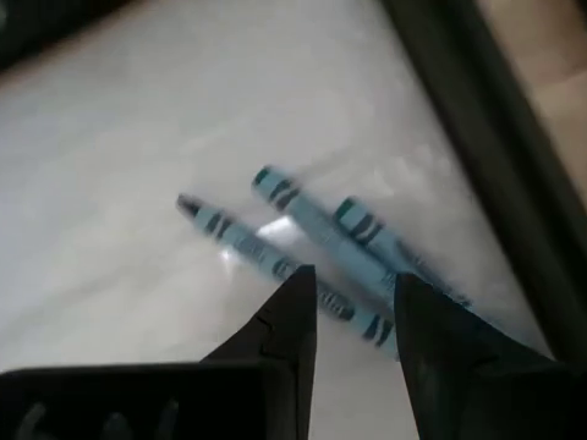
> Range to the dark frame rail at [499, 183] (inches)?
4.4 in.
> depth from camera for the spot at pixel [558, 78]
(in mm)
117 mm.
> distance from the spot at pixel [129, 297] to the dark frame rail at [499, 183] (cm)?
13.4 cm.
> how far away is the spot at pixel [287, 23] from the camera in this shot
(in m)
0.146 m.
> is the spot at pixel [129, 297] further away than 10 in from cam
No.
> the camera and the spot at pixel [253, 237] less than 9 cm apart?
No.
